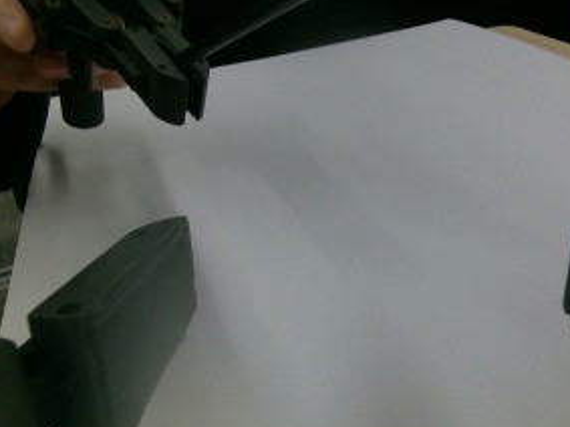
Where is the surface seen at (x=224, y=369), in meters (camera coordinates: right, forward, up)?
(-0.026, 0.197, -0.069)

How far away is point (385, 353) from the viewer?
19.0 centimetres

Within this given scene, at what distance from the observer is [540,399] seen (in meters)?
0.16

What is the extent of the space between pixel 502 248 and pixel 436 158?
99mm

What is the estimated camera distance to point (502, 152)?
299 mm

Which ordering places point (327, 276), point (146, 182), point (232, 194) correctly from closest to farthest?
point (327, 276)
point (232, 194)
point (146, 182)

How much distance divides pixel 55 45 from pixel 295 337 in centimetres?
16.4

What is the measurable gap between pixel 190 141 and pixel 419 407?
0.908 feet

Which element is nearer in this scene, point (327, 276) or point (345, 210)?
point (327, 276)

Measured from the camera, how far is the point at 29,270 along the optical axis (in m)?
0.27

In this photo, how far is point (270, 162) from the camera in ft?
1.08

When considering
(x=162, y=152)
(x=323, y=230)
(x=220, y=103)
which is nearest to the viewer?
(x=323, y=230)

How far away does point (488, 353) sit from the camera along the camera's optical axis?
18.1 centimetres

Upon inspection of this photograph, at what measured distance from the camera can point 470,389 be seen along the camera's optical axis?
0.17 m

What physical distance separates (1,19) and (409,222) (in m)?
0.22

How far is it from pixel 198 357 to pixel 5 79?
206 millimetres

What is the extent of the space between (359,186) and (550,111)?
0.19 meters

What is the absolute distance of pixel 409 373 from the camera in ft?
0.59

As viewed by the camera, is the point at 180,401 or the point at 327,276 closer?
the point at 180,401

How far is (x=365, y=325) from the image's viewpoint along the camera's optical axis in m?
0.20

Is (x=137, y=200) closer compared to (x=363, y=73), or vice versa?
(x=137, y=200)

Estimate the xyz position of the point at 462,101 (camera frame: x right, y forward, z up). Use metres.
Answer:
(0.156, 0.368, 0.099)

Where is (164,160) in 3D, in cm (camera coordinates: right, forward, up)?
(-9.2, 35.2, 4.1)
